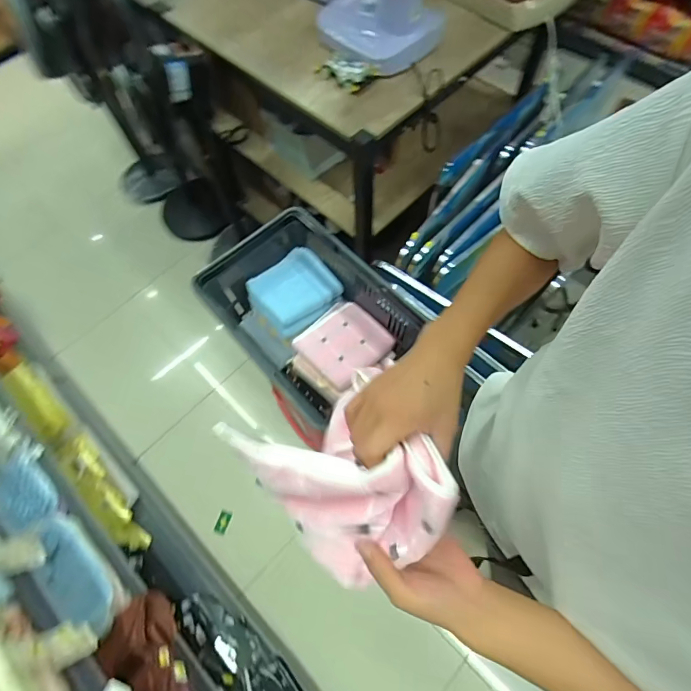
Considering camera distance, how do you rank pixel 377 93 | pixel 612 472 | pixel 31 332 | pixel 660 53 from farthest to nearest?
1. pixel 660 53
2. pixel 31 332
3. pixel 377 93
4. pixel 612 472

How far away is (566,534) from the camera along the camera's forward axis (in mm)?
337

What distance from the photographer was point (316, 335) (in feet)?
3.208

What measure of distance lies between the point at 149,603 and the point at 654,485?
1095mm

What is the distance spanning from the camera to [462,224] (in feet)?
3.503

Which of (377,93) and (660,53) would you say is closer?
(377,93)

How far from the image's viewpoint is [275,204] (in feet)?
5.977

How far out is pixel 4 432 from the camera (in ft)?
3.424

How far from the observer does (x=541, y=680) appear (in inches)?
13.24

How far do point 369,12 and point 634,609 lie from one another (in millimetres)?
1246

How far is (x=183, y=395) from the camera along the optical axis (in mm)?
2062

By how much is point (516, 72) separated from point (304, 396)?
2411mm

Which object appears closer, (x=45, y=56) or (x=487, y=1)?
(x=487, y=1)

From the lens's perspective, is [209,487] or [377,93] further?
[209,487]

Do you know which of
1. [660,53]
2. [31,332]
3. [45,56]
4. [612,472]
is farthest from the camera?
[660,53]

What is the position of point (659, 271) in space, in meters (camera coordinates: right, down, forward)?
(0.182, -0.043, 0.232)

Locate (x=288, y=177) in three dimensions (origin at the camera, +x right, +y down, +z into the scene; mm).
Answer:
(-191, -560, 1333)

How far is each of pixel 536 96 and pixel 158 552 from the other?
1.899m

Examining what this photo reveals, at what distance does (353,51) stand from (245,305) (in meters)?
0.674

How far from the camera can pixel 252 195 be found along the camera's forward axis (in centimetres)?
175.8

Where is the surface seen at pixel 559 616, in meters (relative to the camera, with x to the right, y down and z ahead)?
(0.191, 0.241, 0.357)

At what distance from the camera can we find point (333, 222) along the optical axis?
1.315 meters

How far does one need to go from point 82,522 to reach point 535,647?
1.072 m
